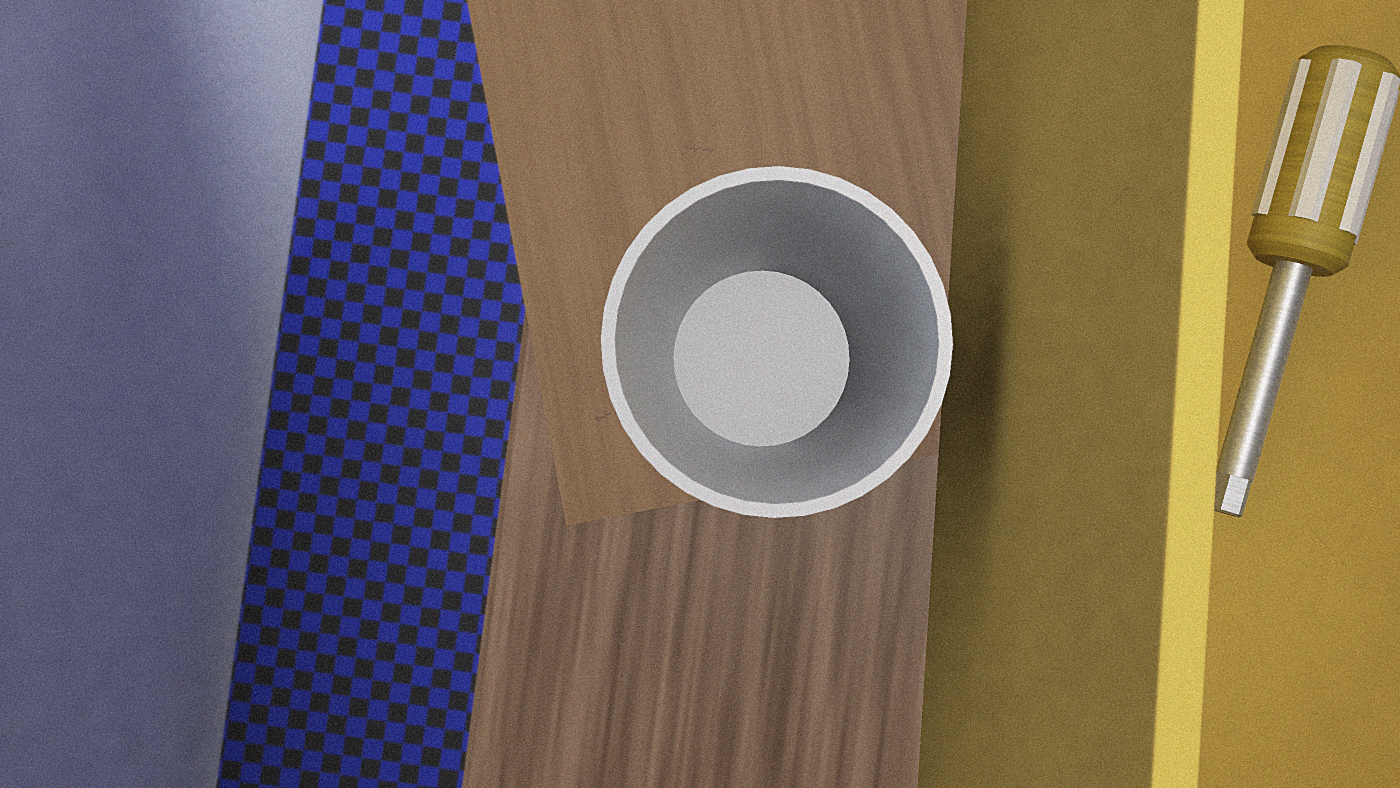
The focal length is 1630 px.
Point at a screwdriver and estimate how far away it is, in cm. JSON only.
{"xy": [1305, 225], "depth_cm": 41.9}
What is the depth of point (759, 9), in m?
0.450
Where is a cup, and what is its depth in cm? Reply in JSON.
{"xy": [776, 342], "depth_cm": 44.4}
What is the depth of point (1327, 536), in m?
0.444
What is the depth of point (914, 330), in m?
0.376
